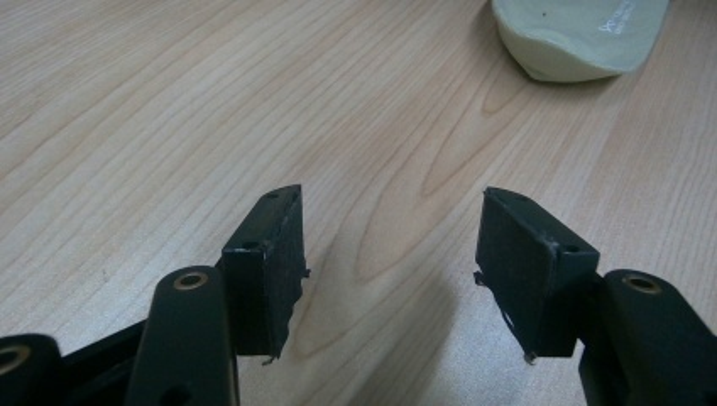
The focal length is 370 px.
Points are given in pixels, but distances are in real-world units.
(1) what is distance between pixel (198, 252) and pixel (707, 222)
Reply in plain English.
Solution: It's about 183 millimeters.
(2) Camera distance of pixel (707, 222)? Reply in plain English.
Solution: It's roughly 137 millimeters from the lens.
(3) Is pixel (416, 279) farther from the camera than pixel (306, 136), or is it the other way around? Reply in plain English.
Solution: Pixel (306, 136) is farther.
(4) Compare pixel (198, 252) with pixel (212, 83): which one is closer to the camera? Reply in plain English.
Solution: The nearer one is pixel (198, 252).
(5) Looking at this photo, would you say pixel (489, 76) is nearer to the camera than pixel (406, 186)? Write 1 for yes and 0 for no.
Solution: 0
